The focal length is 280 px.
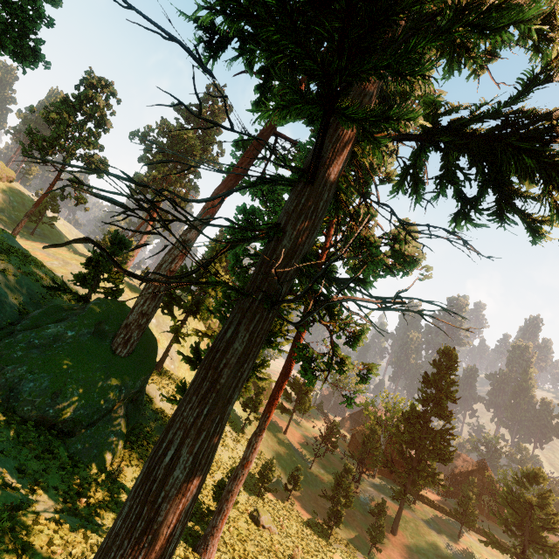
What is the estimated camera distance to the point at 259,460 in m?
32.0

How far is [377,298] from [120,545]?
895 centimetres

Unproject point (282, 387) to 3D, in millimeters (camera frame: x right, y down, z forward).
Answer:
(172, 6057, 15695)

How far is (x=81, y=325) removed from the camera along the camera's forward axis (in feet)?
60.0

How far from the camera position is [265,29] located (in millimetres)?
6672

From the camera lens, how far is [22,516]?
964 cm

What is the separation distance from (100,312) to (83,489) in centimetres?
1096

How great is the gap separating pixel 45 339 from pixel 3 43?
22.6 m

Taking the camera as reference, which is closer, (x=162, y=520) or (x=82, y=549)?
(x=162, y=520)

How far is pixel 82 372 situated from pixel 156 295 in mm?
6253

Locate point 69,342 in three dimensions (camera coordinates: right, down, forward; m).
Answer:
(-12.87, 3.88, 17.12)

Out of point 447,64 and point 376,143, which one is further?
point 447,64

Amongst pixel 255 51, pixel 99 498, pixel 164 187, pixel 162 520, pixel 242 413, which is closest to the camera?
pixel 162 520

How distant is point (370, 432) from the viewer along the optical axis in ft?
147

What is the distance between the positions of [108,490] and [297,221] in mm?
16569

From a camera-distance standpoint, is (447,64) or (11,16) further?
(11,16)

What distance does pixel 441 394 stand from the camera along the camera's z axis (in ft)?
116

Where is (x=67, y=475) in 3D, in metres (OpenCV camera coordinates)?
(-10.05, 9.30, 13.26)

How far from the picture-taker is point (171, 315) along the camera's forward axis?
31312mm

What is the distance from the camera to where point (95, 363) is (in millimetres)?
16984

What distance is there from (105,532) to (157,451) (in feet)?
26.4

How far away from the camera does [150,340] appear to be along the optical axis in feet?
71.8

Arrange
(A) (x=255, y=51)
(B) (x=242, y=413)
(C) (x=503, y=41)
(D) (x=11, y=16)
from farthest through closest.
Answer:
1. (B) (x=242, y=413)
2. (D) (x=11, y=16)
3. (A) (x=255, y=51)
4. (C) (x=503, y=41)
